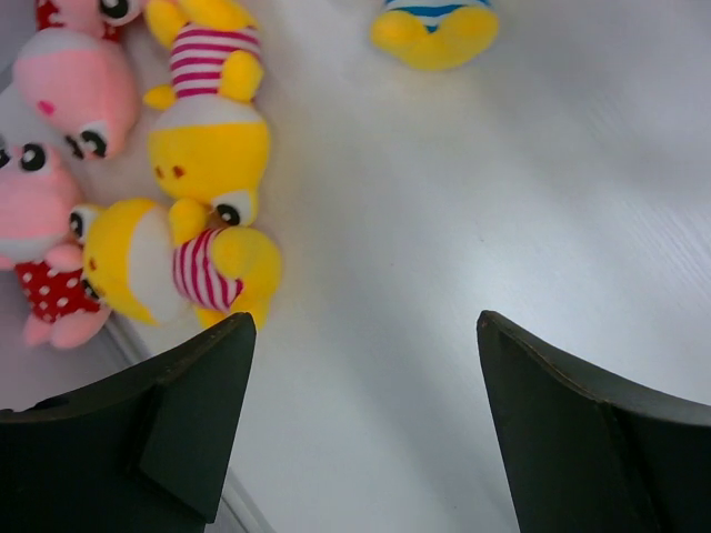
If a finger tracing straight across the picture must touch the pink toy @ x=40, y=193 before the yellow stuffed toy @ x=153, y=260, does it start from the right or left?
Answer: Left.
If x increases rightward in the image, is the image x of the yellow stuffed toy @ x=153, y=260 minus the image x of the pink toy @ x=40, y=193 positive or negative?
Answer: Positive.
